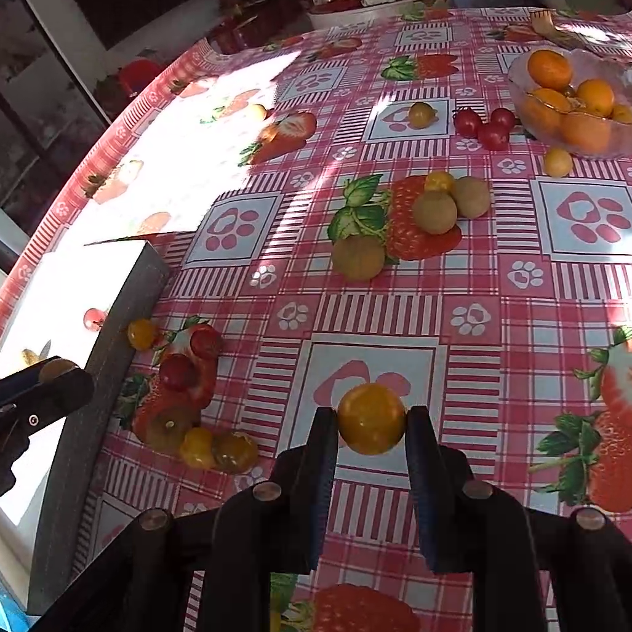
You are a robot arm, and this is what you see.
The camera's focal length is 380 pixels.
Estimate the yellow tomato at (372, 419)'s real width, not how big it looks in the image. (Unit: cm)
About 2.0 centimeters across.

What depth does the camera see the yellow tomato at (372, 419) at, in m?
Estimated at 0.105 meters.

